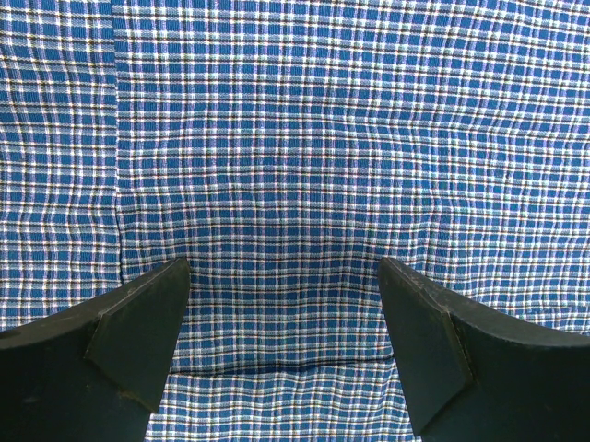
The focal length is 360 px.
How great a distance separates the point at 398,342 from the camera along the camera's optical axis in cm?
12.5

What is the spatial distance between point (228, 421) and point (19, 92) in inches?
6.49

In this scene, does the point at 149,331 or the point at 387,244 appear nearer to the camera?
the point at 149,331

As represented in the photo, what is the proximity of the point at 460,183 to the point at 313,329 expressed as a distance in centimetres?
9.4

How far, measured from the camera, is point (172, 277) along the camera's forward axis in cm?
13.1

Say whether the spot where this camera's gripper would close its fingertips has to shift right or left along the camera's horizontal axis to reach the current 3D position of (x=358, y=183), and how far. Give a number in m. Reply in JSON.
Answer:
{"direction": "right", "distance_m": 0.032}

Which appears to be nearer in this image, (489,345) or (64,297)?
(489,345)

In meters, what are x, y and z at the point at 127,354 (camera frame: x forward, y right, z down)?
(0.097, -0.046, 0.035)

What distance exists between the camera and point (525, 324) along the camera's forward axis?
8.0 centimetres

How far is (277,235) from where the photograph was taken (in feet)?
0.511

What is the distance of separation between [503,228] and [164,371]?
0.157 m

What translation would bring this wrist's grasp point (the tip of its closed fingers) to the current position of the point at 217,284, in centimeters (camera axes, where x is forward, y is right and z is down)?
(0.8, -2.9, 0.9)

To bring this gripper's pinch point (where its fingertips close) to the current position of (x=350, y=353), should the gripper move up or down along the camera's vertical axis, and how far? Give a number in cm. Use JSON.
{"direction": "down", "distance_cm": 4.4}

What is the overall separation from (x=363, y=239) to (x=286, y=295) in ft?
0.139

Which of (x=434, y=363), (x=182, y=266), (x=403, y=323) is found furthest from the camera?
(x=182, y=266)

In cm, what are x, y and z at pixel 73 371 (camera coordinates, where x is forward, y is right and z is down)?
(7.4, -4.6, 3.0)

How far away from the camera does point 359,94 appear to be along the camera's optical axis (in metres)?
0.148

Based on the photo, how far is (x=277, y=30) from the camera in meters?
0.139

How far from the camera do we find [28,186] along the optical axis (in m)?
0.141

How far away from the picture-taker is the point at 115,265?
0.150 metres

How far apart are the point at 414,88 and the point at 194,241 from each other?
4.42 inches

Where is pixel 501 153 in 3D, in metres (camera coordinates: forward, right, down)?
(0.161, 0.092, -0.033)

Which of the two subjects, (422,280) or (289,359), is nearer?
(422,280)

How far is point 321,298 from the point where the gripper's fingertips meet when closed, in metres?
0.028

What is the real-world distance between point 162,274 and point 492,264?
0.480 feet

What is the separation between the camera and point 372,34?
0.469 ft

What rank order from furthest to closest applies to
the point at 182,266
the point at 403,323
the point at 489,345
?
the point at 182,266 > the point at 403,323 > the point at 489,345
